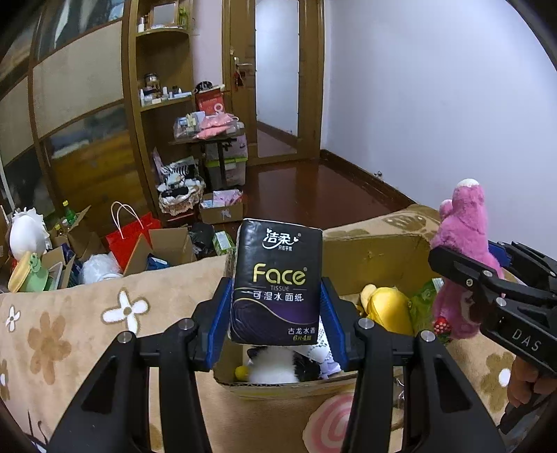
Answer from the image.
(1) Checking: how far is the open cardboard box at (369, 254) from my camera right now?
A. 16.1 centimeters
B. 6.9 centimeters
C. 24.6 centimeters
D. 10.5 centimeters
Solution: C
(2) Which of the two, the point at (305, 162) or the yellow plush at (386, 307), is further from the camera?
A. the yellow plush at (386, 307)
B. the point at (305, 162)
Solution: B
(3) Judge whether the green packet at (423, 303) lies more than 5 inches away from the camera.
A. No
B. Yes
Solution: B
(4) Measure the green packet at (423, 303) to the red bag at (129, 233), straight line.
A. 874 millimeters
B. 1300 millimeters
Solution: A
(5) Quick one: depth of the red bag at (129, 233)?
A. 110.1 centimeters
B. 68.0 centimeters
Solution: B
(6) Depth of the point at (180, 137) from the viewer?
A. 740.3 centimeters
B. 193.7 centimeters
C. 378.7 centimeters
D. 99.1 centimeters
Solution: D
